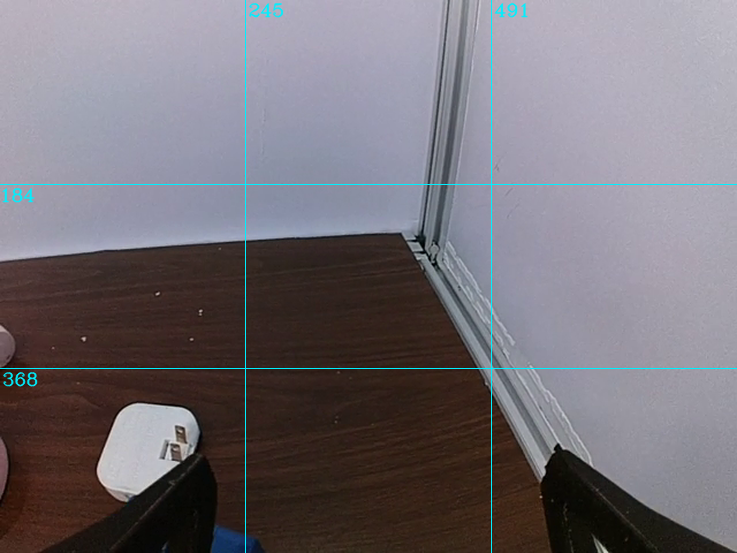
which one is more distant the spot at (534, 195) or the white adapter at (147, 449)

spot at (534, 195)

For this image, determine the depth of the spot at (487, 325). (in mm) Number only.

382

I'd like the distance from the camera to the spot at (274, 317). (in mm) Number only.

323

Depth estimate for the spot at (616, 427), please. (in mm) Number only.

204

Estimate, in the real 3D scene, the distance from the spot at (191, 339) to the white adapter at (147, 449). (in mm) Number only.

119

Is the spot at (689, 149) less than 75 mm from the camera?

nope

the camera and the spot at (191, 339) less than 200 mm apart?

nope

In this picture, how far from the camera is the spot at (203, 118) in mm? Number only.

377

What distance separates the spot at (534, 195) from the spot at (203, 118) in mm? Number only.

346

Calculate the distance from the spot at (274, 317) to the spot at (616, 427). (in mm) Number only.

275

